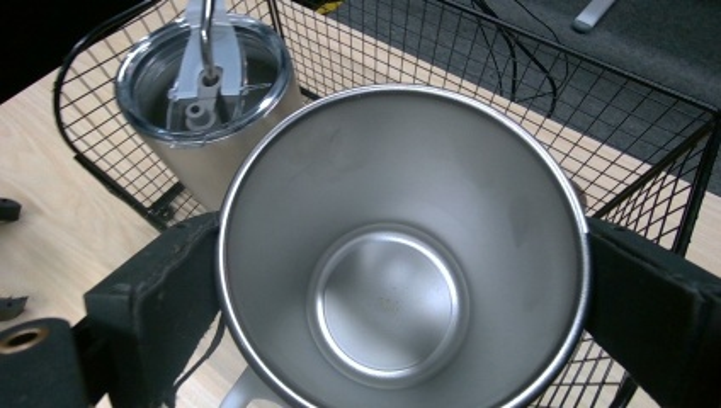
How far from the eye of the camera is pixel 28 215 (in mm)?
349

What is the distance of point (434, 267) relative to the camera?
0.118 m

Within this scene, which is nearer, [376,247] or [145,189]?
[376,247]

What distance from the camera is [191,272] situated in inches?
2.89

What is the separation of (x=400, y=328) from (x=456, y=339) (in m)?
0.017

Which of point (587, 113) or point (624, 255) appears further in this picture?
point (587, 113)

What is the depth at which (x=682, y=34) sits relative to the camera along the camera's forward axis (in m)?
1.358

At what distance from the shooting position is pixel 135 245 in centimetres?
33.0

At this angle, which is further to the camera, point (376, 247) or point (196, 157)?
point (196, 157)

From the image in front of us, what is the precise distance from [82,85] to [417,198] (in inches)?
18.97

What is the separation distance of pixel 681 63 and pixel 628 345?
1696 millimetres

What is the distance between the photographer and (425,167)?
109 mm

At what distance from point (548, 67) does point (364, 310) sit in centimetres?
144.8

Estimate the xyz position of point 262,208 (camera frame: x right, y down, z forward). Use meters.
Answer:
(-0.025, 0.001, 0.097)

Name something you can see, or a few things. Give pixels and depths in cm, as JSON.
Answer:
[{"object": "open stainless steel mug", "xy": [400, 255], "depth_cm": 12.2}]

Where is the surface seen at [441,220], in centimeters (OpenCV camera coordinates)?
(2.6, 0.5, 11.6)

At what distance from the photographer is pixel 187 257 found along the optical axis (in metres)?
0.071

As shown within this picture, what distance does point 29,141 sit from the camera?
0.390 metres
